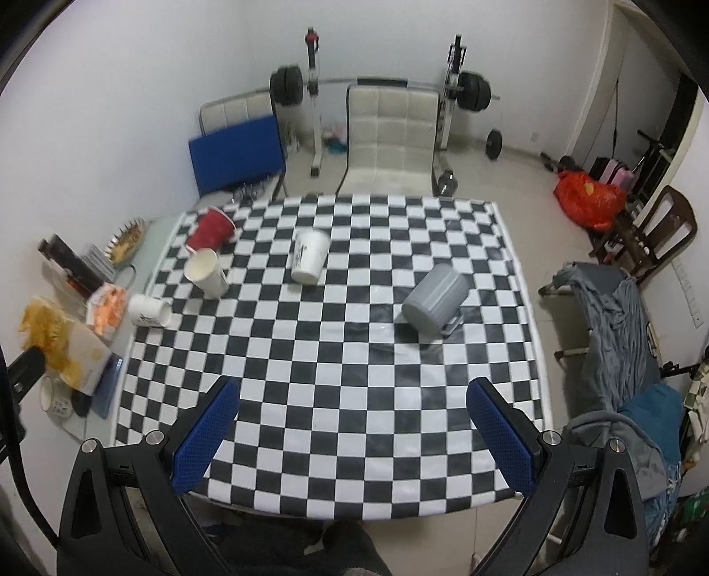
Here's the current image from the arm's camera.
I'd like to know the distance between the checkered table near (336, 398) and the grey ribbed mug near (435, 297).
About 22.7 cm, straight-line.
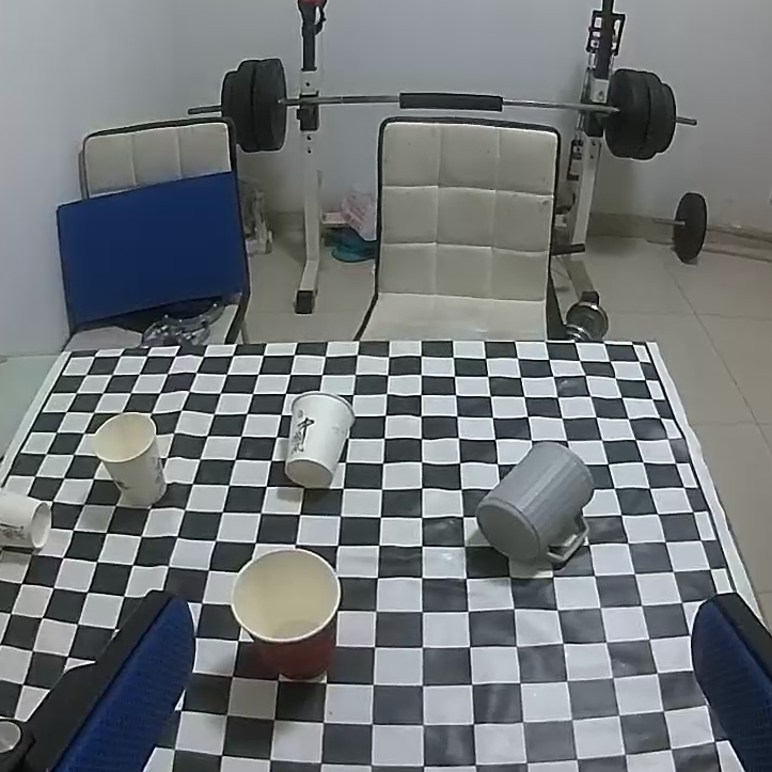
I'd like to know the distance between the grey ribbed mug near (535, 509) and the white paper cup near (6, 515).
About 56.0 cm, straight-line.
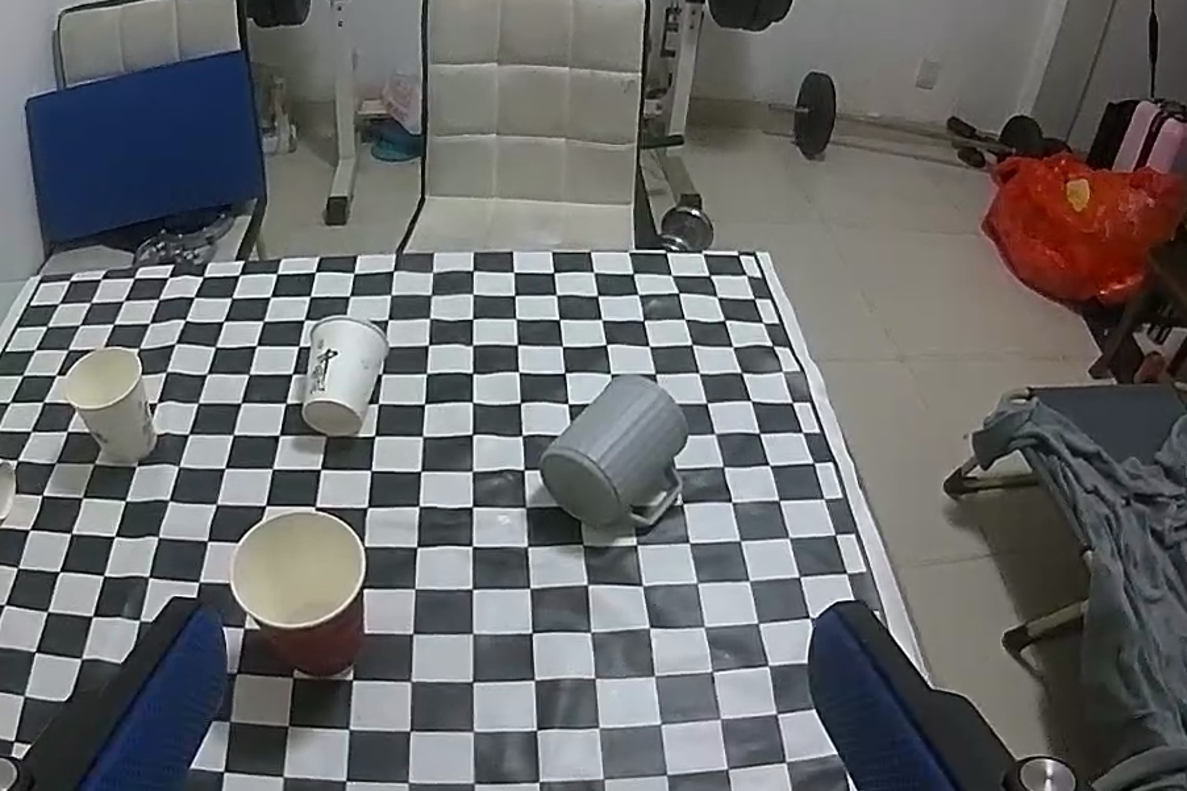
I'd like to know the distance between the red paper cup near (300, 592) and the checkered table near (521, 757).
About 18.8 cm, straight-line.
